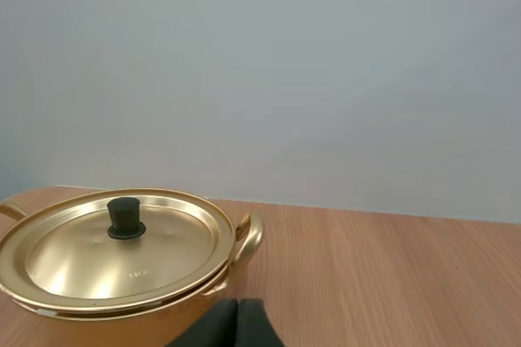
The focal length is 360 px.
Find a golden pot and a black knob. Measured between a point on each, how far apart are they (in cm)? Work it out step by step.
Golden pot: pixel (125, 279), depth: about 23.5 cm
Black knob: pixel (125, 217), depth: about 26.9 cm
Difference across the image: about 4.4 cm
Depth difference = 26.9 - 23.5 = 3.4 cm
Distance = sqrt(difference across the image^2 + depth difference^2) = sqrt(4.4^2 + 3.4^2) = 5.6 cm
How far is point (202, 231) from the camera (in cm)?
29.9
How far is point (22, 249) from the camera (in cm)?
26.0
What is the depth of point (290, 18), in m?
0.39
